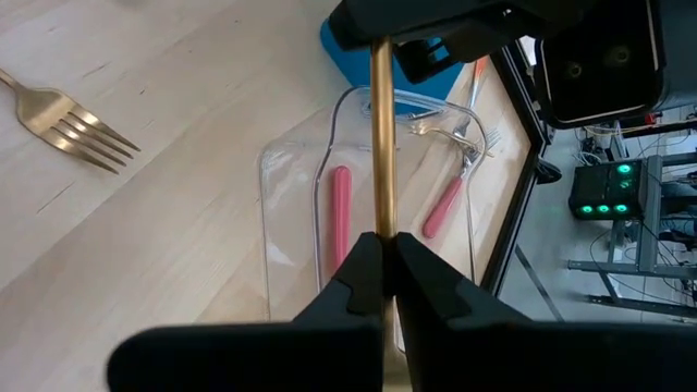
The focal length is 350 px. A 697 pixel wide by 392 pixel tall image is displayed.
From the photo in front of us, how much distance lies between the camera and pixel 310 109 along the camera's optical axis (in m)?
0.314

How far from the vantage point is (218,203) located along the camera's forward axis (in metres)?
0.255

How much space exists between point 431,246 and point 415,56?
10.32 inches

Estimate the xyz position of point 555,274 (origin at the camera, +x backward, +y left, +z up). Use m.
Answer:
(-2.896, -1.728, -0.648)

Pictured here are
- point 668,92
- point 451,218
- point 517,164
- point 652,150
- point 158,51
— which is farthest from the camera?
point 652,150

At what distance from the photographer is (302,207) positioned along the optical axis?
0.984 feet

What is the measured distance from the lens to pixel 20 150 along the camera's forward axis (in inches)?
7.36

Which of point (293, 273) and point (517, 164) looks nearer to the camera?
point (293, 273)

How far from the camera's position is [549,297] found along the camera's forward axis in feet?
9.126

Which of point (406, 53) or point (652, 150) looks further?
point (652, 150)

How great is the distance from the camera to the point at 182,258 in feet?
0.774

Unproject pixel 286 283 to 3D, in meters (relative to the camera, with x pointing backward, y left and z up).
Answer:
(-0.285, 0.048, -0.070)

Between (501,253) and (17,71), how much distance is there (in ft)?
1.711

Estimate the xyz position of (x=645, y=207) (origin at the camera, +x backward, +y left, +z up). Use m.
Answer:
(-2.889, -2.466, -0.091)

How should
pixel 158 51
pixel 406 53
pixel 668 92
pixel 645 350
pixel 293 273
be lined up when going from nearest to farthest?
1. pixel 645 350
2. pixel 668 92
3. pixel 406 53
4. pixel 158 51
5. pixel 293 273

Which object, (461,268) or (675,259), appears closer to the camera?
(461,268)

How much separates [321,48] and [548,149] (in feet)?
1.548

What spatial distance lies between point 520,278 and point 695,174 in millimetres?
2005

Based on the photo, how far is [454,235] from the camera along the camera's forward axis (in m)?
0.444

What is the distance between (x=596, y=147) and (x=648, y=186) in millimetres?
711

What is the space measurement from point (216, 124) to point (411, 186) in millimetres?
221

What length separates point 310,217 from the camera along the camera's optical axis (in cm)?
30.5

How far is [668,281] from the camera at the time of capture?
10.600 feet
